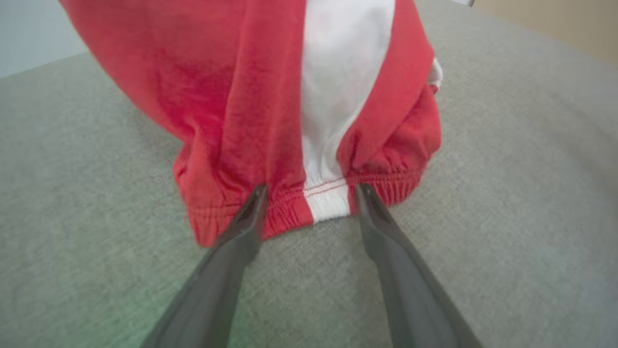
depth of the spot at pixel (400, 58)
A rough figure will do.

I'd estimate 9 centimetres.

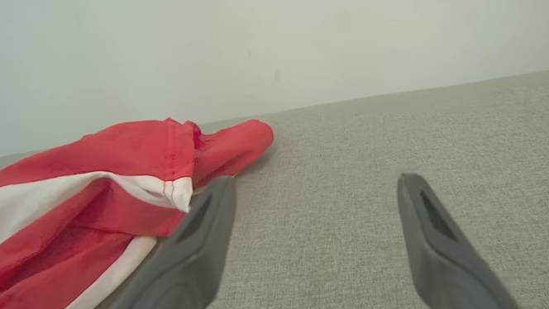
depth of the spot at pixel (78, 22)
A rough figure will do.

I'd estimate 67 centimetres.

